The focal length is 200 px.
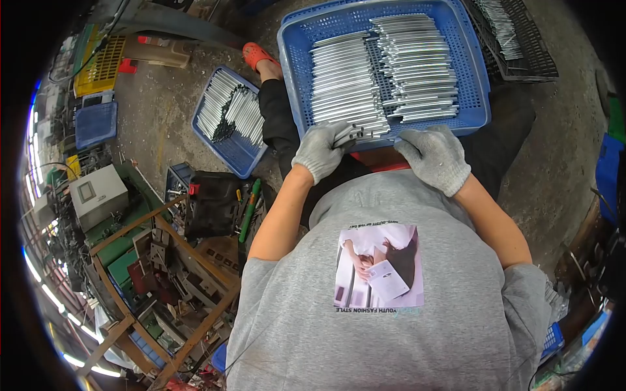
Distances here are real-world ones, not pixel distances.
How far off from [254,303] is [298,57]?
1.722ft

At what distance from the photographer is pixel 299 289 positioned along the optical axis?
8.21 inches

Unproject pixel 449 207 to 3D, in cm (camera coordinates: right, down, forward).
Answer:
(20.3, 2.0, 28.8)

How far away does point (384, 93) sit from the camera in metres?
0.457

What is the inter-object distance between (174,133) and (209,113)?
0.518m

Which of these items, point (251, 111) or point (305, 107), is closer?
point (305, 107)

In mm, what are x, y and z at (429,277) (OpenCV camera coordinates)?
(100, 80, 166)

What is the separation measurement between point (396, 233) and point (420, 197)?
4.49 inches

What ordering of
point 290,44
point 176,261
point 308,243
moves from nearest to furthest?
point 308,243 → point 290,44 → point 176,261

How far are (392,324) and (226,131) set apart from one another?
97.4 cm

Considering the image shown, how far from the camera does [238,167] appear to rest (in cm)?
80.9

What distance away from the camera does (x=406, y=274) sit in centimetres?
18.4

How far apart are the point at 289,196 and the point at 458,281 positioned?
0.896 ft

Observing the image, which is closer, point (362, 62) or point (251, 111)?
point (362, 62)

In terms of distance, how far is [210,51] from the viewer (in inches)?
28.71

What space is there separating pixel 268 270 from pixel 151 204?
161.0 cm

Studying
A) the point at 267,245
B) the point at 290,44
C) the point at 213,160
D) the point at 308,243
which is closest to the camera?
the point at 308,243

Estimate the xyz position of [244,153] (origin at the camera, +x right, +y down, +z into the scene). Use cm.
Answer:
(-37.7, -19.2, 84.8)

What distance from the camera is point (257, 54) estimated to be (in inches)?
24.34

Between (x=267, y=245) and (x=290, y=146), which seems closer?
(x=267, y=245)

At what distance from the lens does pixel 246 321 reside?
8.34 inches

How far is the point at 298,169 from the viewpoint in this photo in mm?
332

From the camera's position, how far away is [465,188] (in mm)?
230
